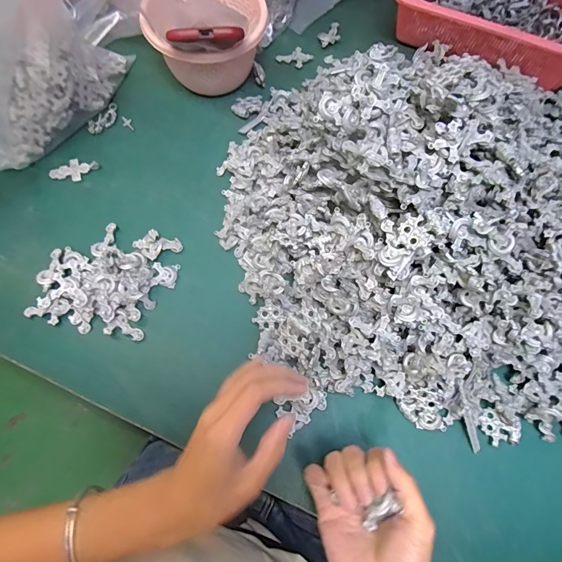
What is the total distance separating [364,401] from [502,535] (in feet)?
0.575

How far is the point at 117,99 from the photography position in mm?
500

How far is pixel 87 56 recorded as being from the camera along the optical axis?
1.562 ft

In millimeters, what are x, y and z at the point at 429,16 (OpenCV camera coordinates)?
(214, -382, 535)

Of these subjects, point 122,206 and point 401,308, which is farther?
point 122,206

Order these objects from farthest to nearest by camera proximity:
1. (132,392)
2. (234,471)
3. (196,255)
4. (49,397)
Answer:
(49,397)
(196,255)
(132,392)
(234,471)

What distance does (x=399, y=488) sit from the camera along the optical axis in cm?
27.0

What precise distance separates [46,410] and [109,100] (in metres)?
0.884

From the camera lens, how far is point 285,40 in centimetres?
55.1

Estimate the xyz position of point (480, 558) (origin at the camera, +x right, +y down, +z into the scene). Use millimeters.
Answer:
(185, 257, 343)

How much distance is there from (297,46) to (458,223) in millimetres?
387

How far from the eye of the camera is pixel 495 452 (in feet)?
1.212

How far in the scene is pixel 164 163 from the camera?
1.551ft

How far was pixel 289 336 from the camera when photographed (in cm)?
37.8

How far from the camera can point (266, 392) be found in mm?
256

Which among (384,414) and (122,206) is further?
(122,206)

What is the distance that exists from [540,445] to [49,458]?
1116mm

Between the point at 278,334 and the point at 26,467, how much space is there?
101.0 cm

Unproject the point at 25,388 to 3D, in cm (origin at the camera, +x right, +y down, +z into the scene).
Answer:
(-70.2, 29.6, 101.9)

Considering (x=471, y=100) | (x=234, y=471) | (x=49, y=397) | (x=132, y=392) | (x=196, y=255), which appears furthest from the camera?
(x=49, y=397)

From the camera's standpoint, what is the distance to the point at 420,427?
374 millimetres

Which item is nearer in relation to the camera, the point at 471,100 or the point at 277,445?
the point at 277,445

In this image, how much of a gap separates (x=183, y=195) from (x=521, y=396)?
43.9cm
